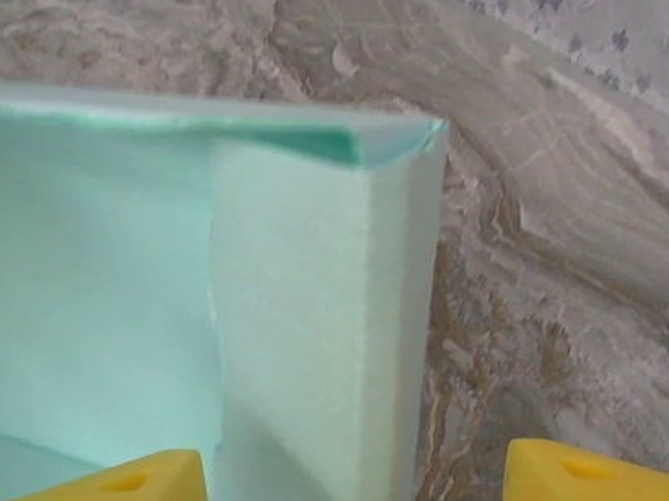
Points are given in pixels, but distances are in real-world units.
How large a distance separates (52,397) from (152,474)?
0.314ft

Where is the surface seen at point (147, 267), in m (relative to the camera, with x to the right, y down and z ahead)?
(-0.041, 0.004, 0.142)

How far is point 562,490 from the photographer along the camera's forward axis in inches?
2.91

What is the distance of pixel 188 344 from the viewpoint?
0.473 ft

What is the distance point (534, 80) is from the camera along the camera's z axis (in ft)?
1.29

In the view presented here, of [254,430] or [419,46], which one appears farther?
[419,46]

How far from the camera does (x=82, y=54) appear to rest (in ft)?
1.28

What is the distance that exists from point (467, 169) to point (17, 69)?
0.27 m

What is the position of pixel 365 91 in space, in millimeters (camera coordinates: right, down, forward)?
(19, -95, 379)

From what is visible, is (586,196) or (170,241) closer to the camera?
(170,241)

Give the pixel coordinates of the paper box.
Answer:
[311, 331]

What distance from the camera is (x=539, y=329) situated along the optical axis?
28.2 centimetres

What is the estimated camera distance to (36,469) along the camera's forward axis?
164mm

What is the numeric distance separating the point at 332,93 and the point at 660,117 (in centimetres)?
20.5

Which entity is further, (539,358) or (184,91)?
(184,91)

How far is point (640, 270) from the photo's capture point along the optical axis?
305 millimetres

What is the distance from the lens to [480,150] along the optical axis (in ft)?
1.16

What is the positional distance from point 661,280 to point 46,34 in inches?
15.19
